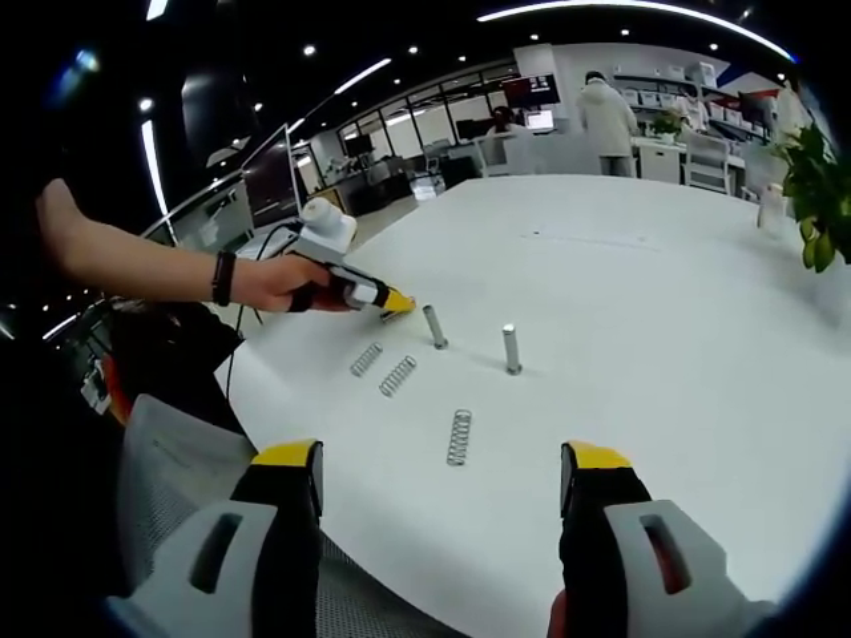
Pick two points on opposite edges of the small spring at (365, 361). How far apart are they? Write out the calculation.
Real size ≈ 5.5 cm
Edge pixels: (353, 374), (381, 345)
Apparent size = sqrt((381 - 353)^2 + (374 - 345)^2) = 40 px
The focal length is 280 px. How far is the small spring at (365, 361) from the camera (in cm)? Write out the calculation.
Distance from the camera = focal length * real size / apparent size = 280 * 5.5 / 40 = 38.5 cm
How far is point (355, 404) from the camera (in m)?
0.309
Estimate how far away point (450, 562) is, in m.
0.154
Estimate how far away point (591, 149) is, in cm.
98.7
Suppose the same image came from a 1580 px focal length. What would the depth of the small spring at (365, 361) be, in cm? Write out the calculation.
Distance from the camera = focal length * real size / apparent size = 1580 * 5.5 / 40 = 217.2 cm
